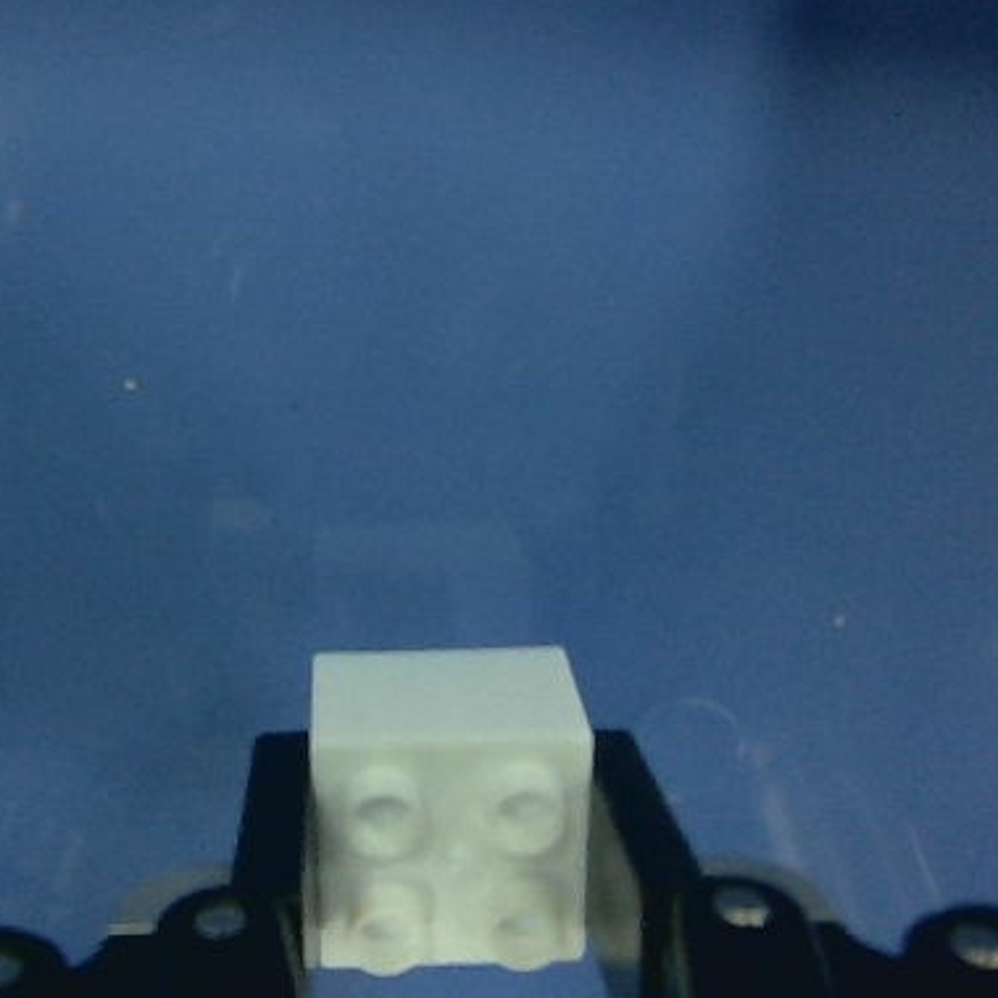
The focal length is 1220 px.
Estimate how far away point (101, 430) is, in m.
0.161
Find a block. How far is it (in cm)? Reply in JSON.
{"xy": [448, 754], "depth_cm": 13.6}
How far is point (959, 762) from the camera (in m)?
0.177
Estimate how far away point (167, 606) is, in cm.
16.8
